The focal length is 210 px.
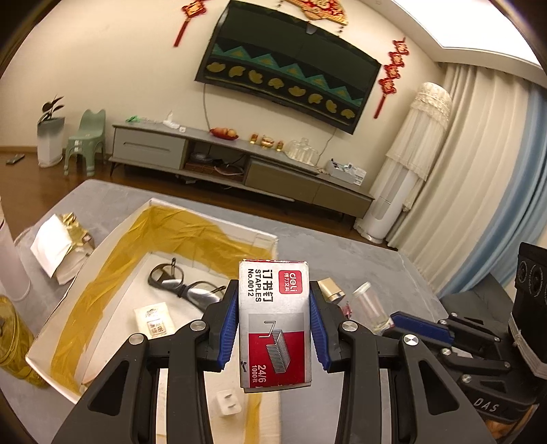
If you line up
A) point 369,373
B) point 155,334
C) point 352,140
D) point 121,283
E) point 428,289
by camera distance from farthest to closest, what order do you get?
1. point 352,140
2. point 428,289
3. point 121,283
4. point 155,334
5. point 369,373

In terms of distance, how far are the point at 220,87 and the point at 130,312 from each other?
1.701m

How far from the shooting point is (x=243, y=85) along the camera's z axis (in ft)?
4.291

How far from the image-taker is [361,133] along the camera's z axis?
1.761 metres

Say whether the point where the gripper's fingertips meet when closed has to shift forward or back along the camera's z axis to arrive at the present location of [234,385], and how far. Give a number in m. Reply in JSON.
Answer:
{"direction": "forward", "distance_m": 0.091}

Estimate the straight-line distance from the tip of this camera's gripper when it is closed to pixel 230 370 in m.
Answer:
0.200

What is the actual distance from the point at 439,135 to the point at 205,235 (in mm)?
2116

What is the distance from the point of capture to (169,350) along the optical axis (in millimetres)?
65

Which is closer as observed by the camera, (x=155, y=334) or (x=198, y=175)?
(x=155, y=334)

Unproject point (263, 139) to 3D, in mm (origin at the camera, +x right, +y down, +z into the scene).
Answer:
(-80, -774, 1656)

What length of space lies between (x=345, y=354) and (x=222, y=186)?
178.5 centimetres

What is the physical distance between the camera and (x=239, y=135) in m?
1.631

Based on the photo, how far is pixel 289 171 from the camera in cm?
152.2

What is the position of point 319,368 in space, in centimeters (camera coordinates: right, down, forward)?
(7.5, 22.3, 28.3)

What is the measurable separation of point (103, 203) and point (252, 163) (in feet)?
3.755

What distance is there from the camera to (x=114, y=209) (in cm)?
41.0

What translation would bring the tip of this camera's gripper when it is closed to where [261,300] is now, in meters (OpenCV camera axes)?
(-0.006, -0.001, -0.031)

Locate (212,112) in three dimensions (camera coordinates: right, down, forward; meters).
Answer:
(-0.498, -0.972, 1.474)

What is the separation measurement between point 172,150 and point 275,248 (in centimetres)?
134.5

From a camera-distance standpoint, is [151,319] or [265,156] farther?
[265,156]

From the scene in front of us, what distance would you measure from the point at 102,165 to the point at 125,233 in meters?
1.865

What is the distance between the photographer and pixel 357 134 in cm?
176.7

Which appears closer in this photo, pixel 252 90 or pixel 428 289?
pixel 428 289

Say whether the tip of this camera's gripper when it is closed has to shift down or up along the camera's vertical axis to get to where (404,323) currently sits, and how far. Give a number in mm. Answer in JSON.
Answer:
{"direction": "down", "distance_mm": 36}

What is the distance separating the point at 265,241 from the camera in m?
0.337

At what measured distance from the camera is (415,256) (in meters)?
1.732

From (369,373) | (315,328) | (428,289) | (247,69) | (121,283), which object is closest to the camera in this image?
(369,373)
